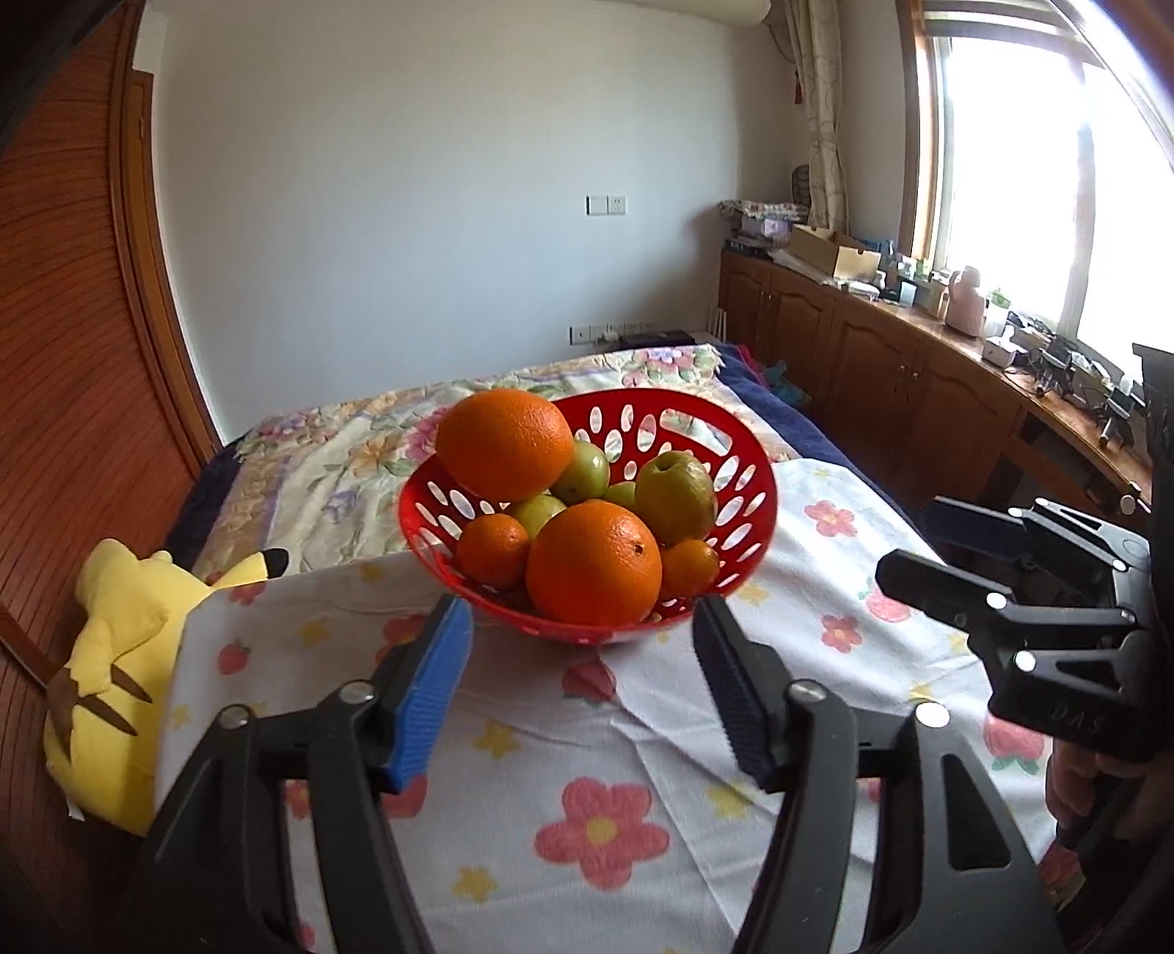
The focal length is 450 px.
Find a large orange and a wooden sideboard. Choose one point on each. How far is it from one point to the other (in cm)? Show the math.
Large orange: pixel (503, 442), depth ≈ 27.9 cm
Wooden sideboard: pixel (907, 395), depth ≈ 113.6 cm
Difference across the image ≈ 110.2 cm
Depth difference = 113.6 - 27.9 = 85.7 cm
Total distance = sqrt(difference across the image^2 + depth difference^2) = sqrt(110.2^2 + 85.7^2) = 139.6 cm
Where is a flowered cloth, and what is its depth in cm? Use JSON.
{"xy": [585, 813], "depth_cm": 19.9}
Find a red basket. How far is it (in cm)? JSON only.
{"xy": [633, 425], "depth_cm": 37.9}
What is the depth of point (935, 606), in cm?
11.3
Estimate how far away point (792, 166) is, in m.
1.667
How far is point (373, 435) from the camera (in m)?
1.015
